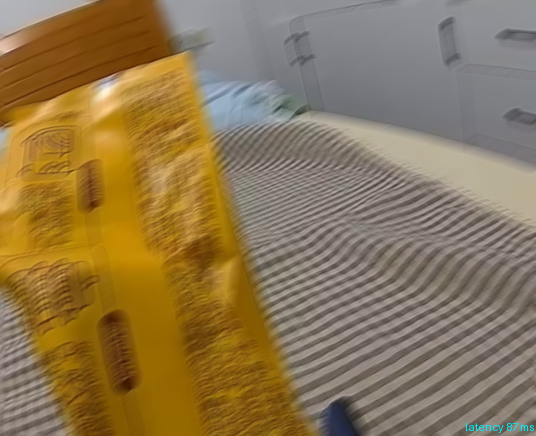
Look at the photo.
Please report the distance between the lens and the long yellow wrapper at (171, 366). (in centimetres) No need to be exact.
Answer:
From the viewpoint of this photo, the long yellow wrapper at (171, 366) is 9cm away.
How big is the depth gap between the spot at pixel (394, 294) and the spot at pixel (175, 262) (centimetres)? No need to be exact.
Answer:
Relative to the camera, the spot at pixel (394, 294) is deeper than the spot at pixel (175, 262) by 25cm.
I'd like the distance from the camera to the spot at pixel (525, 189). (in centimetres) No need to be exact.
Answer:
In camera coordinates, the spot at pixel (525, 189) has a depth of 49cm.
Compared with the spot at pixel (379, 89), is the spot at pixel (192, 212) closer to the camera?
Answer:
Yes.
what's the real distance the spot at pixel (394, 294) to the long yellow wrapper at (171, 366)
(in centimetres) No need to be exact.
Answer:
A straight line from the spot at pixel (394, 294) to the long yellow wrapper at (171, 366) would be 30cm long.
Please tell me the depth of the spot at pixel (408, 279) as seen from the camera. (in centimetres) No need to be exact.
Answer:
The range from the camera to the spot at pixel (408, 279) is 37cm.
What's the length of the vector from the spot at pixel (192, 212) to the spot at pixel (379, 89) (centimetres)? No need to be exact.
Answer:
The distance separating the spot at pixel (192, 212) and the spot at pixel (379, 89) is roughly 146cm.
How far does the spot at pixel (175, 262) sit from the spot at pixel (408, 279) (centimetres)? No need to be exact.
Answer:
The distance separating the spot at pixel (408, 279) and the spot at pixel (175, 262) is roughly 30cm.
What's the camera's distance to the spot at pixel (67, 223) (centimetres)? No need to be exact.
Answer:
In this image, the depth of the spot at pixel (67, 223) is roughly 12cm.
